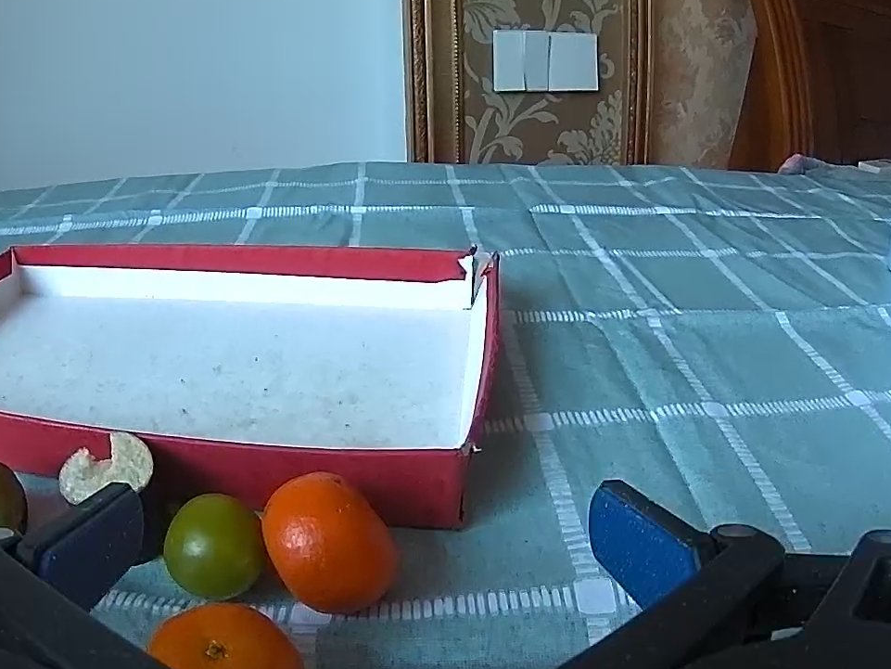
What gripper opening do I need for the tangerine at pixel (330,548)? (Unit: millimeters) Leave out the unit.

34

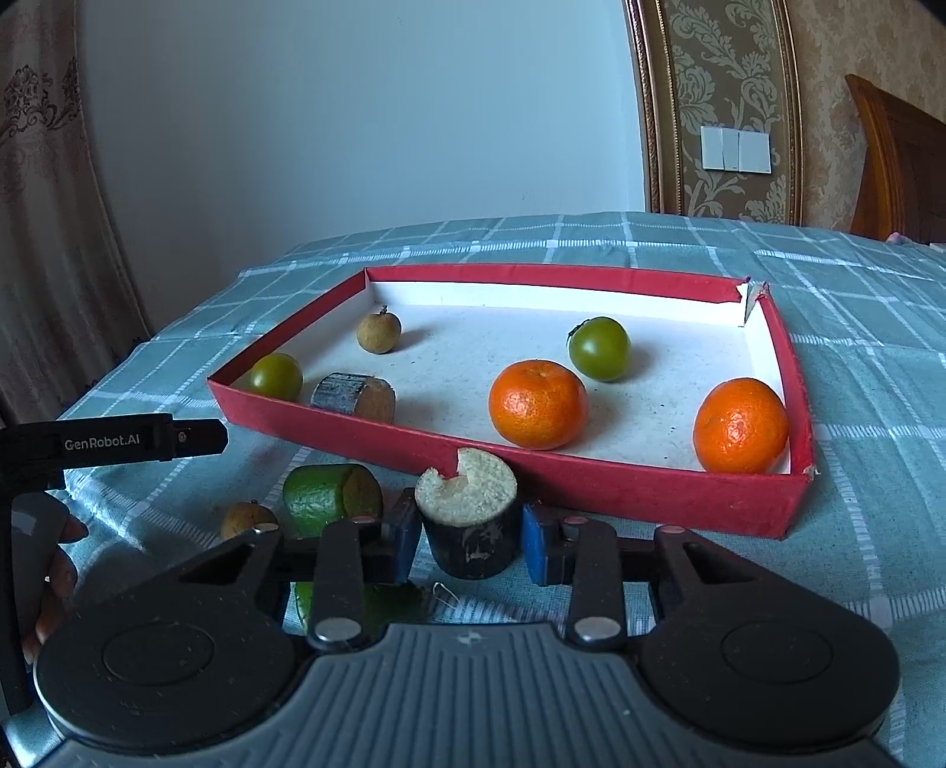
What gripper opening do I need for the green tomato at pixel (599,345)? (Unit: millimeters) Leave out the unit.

34

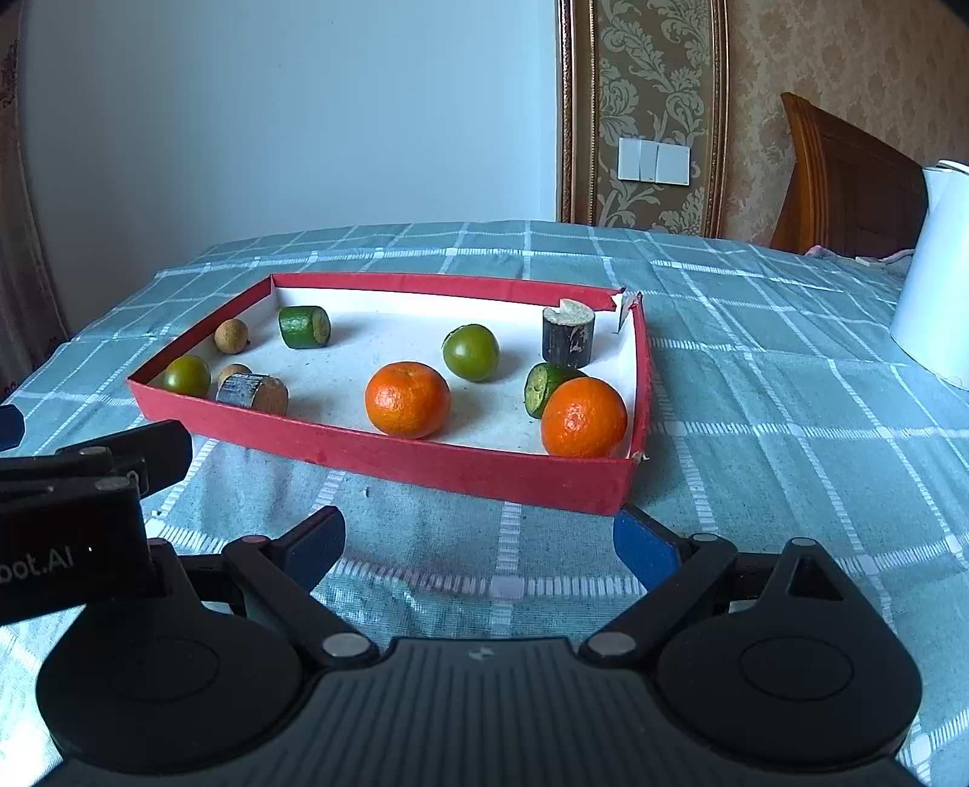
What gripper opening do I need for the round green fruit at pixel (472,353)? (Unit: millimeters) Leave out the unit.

34

